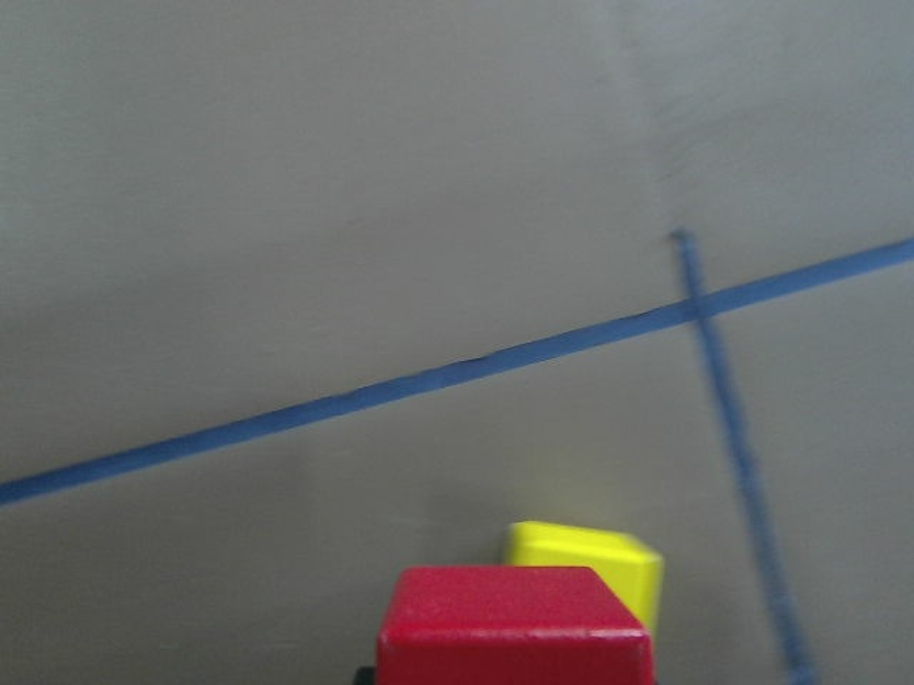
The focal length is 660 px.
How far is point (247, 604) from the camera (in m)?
0.29
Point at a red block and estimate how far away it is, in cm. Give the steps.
Position in the image: (461, 624)
Edges: (383, 625), (641, 625)
Size in pixels = 641 - 383 = 258 px
True size: about 5.1 cm
Depth = focal length * true size / size in pixels = 660 * 5.1 / 258 = 13.0 cm
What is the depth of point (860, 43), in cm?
31.3
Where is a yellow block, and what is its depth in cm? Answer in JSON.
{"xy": [630, 567], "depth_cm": 23.9}
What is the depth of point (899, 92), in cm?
31.0
